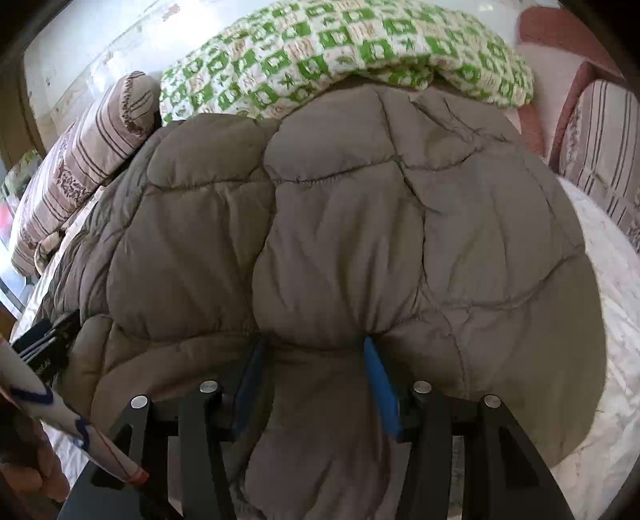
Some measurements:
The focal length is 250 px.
[request] Please tell me whether the point at (169,299) or the point at (457,112) is farther from the camera.
[reply] The point at (457,112).
[request] Is the point at (181,306) at a shallower depth than the point at (156,114)? Yes or no?
[reply] Yes.
[request] Between the point at (457,112) and the point at (163,258), how far is it?
[reply] 21.9cm.
[request] Estimate how far from the lens the point at (163,258) is.
[reply] 11.4cm.
[request] distance the point at (169,299) and the point at (453,172)
[reply] 17.7cm.
